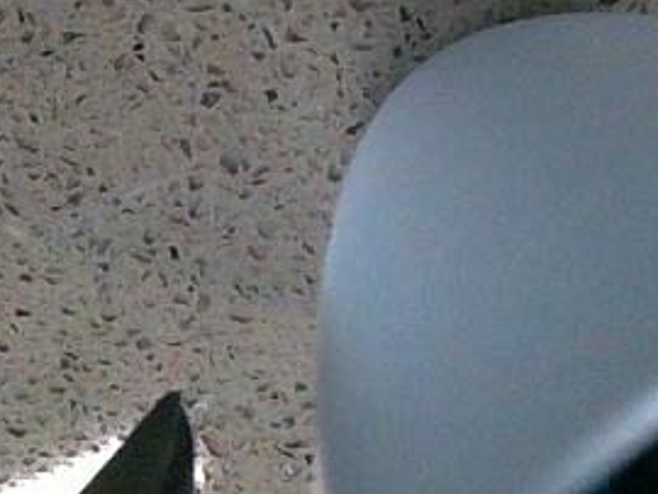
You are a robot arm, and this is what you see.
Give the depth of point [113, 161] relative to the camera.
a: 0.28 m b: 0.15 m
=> b
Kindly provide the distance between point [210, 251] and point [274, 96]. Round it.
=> 0.03 m
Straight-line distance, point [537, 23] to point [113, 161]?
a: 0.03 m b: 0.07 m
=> b
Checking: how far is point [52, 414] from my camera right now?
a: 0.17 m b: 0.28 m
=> a
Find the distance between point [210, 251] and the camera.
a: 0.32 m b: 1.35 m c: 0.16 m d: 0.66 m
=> c
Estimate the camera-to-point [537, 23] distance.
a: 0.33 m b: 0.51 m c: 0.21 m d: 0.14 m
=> d
